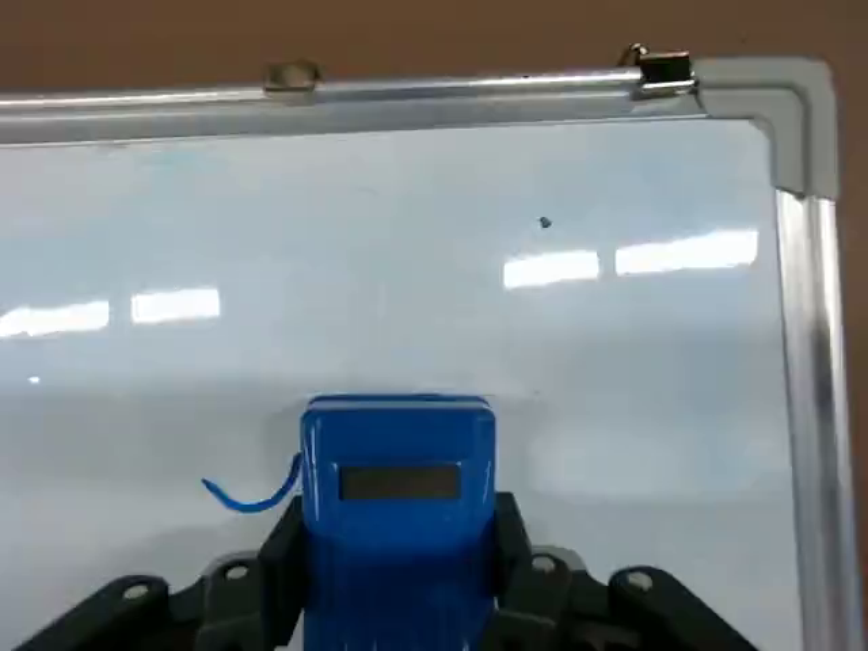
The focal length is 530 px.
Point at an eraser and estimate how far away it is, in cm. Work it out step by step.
Pixel: (396, 468)
Endpoints: (305, 522), (491, 522)
Apparent size = 491 − 305 = 186 px
Actual size ≈ 4.5 cm
Distance = focal length × actual size ÷ apparent size = 530 × 4.5 ÷ 186 = 12.8 cm
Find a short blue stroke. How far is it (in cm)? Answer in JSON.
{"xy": [248, 509], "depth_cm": 16.6}
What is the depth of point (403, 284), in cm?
16.9
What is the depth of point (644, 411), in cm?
16.8
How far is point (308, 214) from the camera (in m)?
0.17
